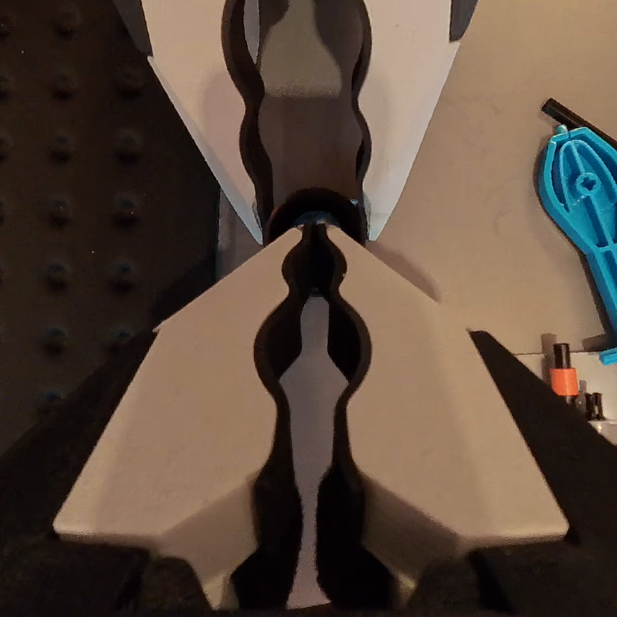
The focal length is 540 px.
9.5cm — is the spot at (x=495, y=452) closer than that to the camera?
Yes.

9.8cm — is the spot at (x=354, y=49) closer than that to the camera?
No.

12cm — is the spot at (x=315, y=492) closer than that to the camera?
No.

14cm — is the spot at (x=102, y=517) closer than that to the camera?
Yes.

